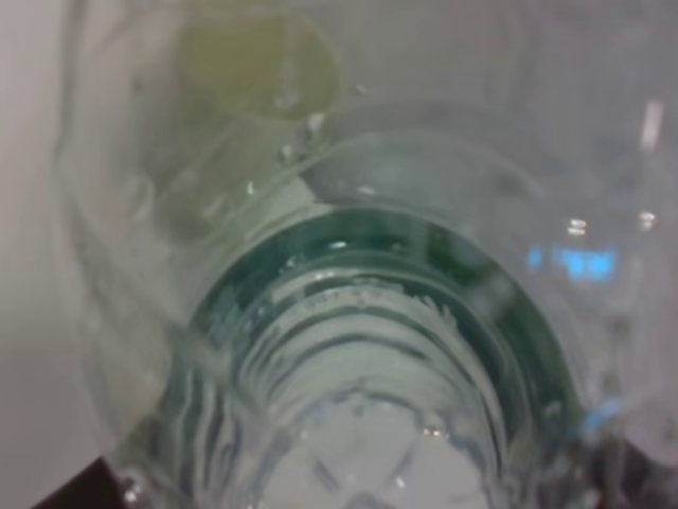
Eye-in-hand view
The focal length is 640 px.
1. distance camera the spot at pixel column 1, row 59
In cm, please. Digits only.
35.3
2. Estimate the camera's range to the spot at pixel column 2, row 125. In cm, please. Digits only.
34.3
3. Camera-to-spot at pixel column 5, row 350 range? In cm, please. Digits only.
30.2
4. Give me the depth of the spot at pixel column 20, row 320. In cm, please. Digits only.
31.0
